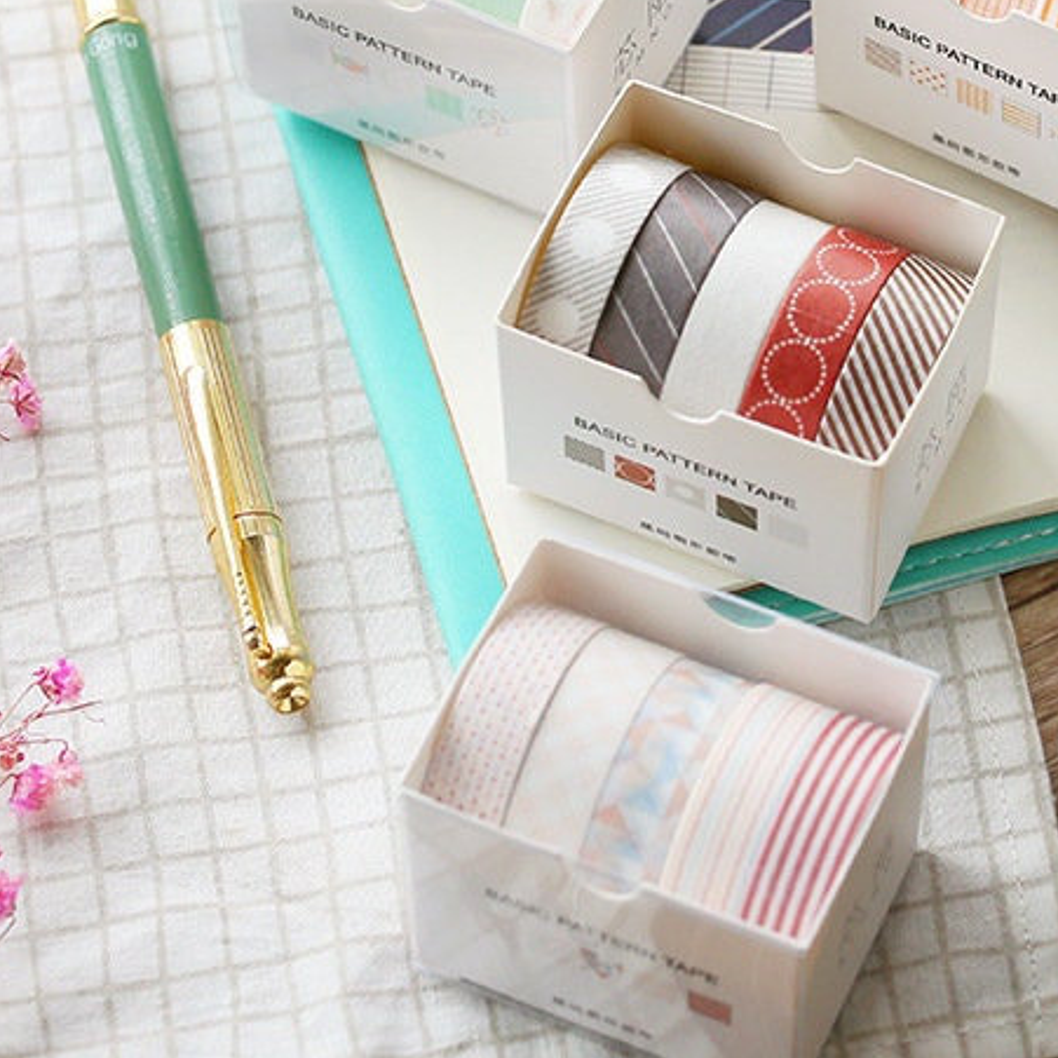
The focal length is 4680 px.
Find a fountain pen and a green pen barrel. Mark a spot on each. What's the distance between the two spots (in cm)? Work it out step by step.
Fountain pen: at (181, 299), depth ~ 74.6 cm
Green pen barrel: at (148, 174), depth ~ 76.0 cm
Gap in the image plane ~ 2.1 cm
Depth gap = 76.0 - 74.6 = 1.4 cm
Distance = sqrt(gap in the image plane**2 + depth gap**2) = sqrt(2.1**2 + 1.4**2) = 2.5 cm
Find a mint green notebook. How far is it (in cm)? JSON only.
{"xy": [404, 343], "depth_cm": 74.9}
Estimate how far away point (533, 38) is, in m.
0.734
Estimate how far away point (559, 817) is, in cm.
66.2
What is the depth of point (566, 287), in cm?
71.2
